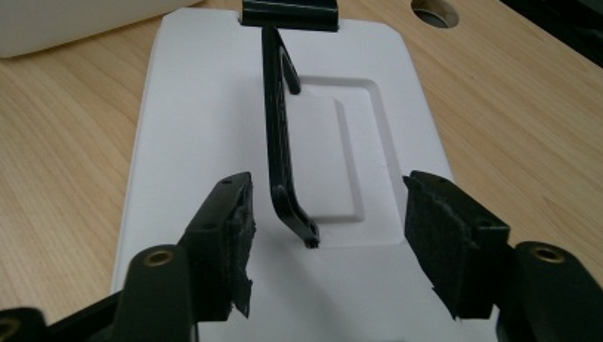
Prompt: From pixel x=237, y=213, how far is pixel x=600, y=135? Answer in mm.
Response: 329

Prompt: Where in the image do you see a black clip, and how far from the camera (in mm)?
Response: x=288, y=12, 218 mm

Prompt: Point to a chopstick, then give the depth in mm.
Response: not visible

